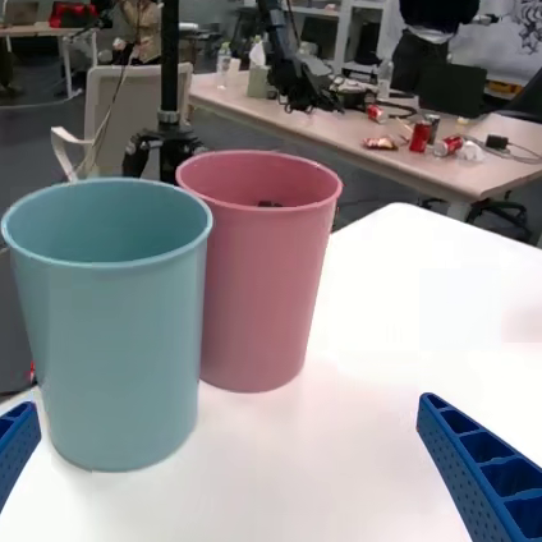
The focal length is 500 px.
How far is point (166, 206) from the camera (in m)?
0.465
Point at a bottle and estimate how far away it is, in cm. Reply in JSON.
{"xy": [385, 73], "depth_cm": 241.2}
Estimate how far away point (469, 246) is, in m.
0.894
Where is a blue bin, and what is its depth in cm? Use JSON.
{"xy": [113, 298], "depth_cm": 34.7}
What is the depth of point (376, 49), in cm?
692.5
